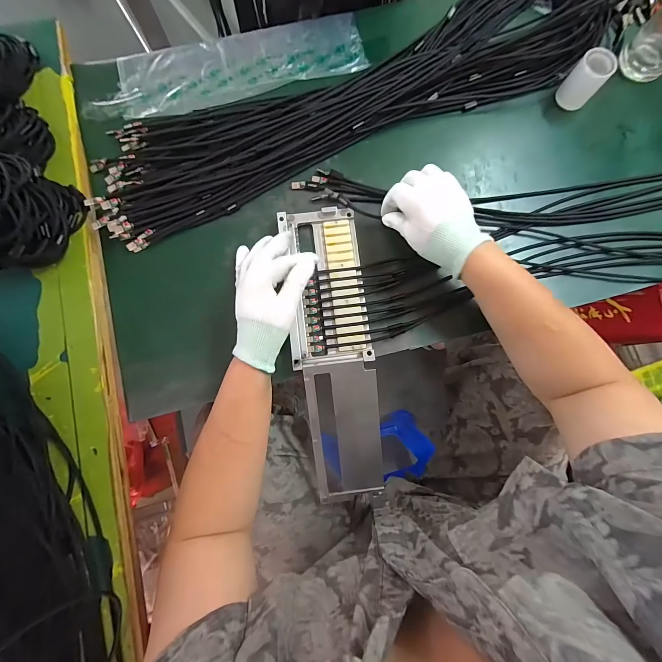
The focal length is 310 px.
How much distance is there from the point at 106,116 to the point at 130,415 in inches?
15.85

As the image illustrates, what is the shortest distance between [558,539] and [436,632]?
0.10m

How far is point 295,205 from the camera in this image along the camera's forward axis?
422 millimetres

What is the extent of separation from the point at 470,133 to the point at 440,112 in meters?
0.05

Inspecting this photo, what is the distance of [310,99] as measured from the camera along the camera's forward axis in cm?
42.0

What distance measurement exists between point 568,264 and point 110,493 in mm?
639

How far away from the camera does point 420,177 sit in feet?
1.18

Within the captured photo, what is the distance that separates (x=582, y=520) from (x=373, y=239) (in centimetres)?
33.8

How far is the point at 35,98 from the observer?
397 mm

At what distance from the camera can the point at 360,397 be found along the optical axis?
38.9 centimetres

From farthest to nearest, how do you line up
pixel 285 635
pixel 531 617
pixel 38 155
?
pixel 38 155
pixel 285 635
pixel 531 617

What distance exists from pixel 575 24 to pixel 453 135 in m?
0.23

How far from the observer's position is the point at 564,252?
1.367ft

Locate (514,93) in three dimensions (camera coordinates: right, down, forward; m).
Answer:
(0.258, -0.333, 0.436)

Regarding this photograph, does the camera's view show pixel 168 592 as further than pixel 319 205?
No

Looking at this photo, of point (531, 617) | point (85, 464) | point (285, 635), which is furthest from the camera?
point (85, 464)

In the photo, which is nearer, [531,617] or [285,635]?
[531,617]

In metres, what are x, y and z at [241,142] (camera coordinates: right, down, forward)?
(-0.119, -0.250, 0.413)

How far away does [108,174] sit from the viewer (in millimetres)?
407

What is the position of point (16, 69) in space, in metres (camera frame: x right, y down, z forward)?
(-0.398, -0.332, 0.394)

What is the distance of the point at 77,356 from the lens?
0.37 metres

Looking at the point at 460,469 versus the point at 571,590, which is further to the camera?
the point at 460,469

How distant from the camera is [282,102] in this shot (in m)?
0.42
